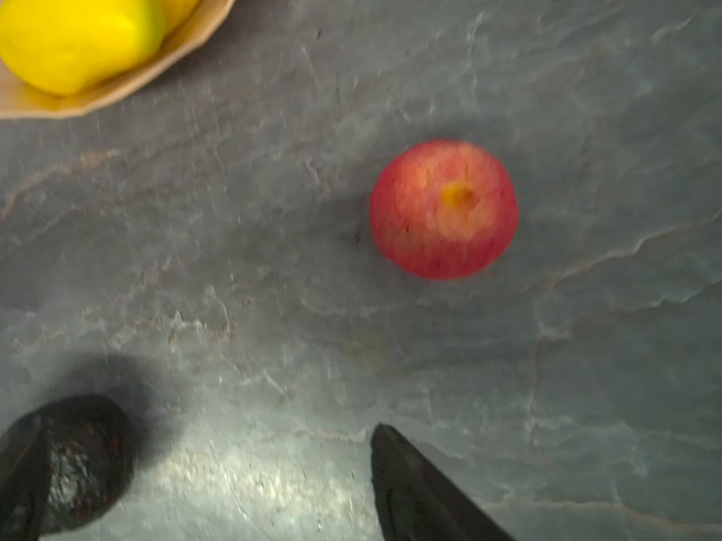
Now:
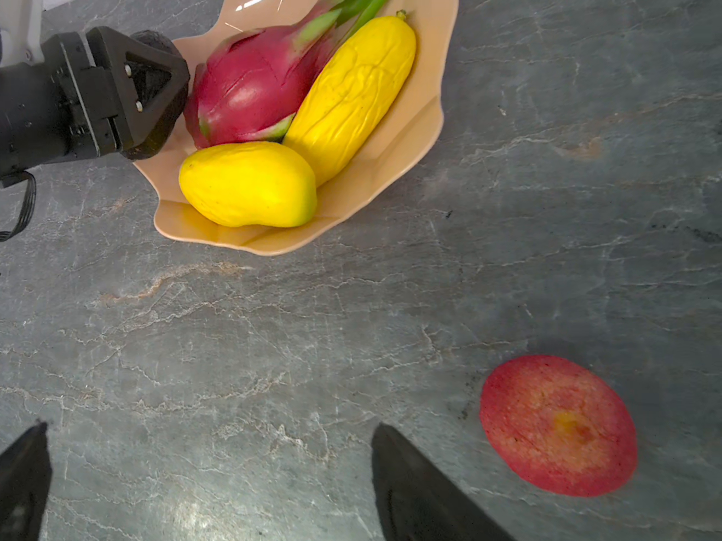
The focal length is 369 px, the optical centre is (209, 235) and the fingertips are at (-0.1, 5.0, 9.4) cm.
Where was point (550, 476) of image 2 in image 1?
[443, 258]
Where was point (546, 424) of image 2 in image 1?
[435, 201]
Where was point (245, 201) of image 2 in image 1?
[72, 32]
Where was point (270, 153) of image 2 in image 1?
out of view
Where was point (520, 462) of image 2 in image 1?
[413, 255]
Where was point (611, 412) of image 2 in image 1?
[492, 170]
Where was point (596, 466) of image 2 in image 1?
[485, 228]
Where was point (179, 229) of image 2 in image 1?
[7, 107]
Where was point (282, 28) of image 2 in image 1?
out of view
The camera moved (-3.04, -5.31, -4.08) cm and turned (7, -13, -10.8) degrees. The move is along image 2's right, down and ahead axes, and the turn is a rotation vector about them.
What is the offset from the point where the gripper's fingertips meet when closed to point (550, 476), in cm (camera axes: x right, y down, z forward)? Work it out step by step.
Same point in image 1: (443, 258)
Lens distortion: small, but non-square pixels can throw off triangulation
Estimated depth ≈ 15.5 cm
Right of the camera ≈ 14.4 cm
Down from the camera ≈ 9.6 cm
Offset = (right, down, depth) - fingertips = (14.4, 9.6, 15.5) - (-0.1, 5.0, 9.4) = (14.5, 4.6, 6.1) cm
Is that point where the fingertips would close? no
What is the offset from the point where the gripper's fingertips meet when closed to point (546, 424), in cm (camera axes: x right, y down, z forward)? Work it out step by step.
Same point in image 1: (435, 201)
Lens distortion: small, but non-square pixels can throw off triangulation
Estimated depth ≈ 15.6 cm
Right of the camera ≈ 14.3 cm
Down from the camera ≈ 7.5 cm
Offset = (right, down, depth) - fingertips = (14.3, 7.5, 15.6) - (-0.1, 5.0, 9.4) = (14.4, 2.5, 6.2) cm
Is that point where the fingertips would close? no
